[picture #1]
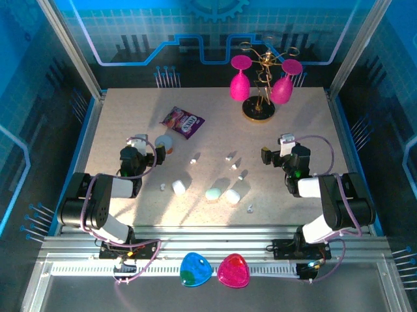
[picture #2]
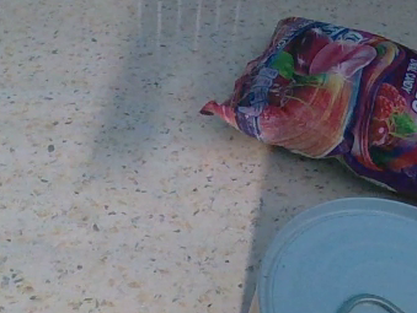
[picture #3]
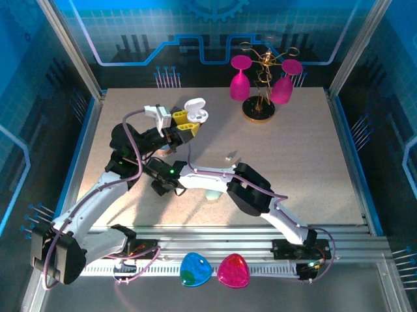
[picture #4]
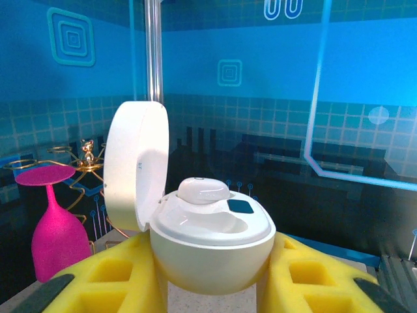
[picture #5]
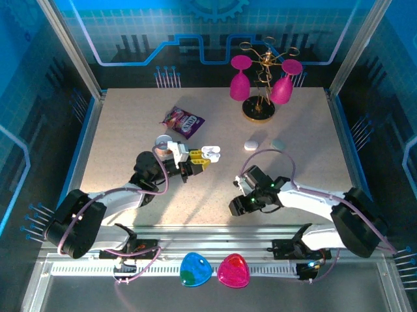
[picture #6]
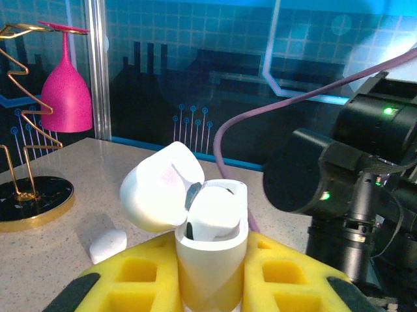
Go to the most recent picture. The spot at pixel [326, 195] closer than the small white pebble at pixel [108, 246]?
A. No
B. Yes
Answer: B
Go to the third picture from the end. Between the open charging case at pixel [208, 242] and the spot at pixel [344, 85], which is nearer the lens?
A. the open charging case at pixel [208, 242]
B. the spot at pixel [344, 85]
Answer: A
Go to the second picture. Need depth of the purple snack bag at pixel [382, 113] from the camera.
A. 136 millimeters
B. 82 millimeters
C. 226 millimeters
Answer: C
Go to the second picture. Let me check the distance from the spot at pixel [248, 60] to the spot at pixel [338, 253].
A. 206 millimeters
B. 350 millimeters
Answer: A
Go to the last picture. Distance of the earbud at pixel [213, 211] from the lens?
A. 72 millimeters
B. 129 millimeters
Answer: A
